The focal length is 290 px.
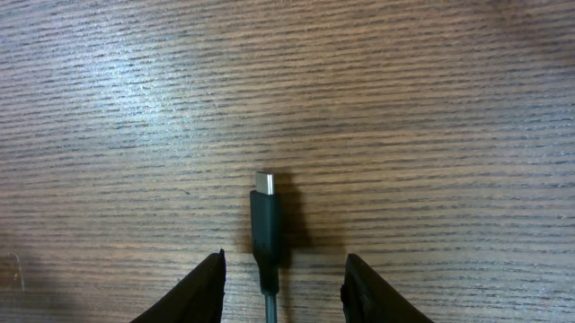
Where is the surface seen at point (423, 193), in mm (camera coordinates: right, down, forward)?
(43, 10, 90)

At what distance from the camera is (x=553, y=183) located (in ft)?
0.27

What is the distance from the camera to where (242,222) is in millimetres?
102

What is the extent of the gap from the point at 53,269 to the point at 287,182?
107 mm

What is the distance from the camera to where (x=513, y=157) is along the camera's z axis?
0.08 m

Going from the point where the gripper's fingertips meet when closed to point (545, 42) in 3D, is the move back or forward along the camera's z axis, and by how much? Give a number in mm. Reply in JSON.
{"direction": "back", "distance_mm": 18}

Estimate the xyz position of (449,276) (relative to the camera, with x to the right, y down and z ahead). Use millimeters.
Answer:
(54, 38, 94)

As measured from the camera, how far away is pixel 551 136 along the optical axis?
0.08m

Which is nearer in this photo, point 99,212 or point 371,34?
point 371,34

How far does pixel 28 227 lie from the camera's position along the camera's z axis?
11.8 centimetres

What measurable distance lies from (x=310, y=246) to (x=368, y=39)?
0.07 m

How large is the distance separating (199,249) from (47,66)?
85mm

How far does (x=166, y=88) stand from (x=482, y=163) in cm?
10.2

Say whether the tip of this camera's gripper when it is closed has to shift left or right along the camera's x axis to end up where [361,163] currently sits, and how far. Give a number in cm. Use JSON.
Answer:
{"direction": "right", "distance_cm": 2.4}

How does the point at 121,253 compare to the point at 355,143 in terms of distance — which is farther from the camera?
the point at 121,253

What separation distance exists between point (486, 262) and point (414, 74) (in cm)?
6.3

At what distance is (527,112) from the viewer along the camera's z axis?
81 millimetres

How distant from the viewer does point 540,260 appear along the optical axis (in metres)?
0.09

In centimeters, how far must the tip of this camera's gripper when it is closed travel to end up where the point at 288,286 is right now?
1.4

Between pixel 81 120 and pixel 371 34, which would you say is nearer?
pixel 371 34

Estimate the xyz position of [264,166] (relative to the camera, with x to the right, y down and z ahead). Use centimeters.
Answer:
(-0.7, 0.2, 9.6)

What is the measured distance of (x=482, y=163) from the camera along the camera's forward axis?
0.09m

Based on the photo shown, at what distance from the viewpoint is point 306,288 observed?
0.337 feet

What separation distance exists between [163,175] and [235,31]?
0.06 meters

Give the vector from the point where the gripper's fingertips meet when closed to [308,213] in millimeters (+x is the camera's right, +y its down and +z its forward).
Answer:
(8, -17, 2)
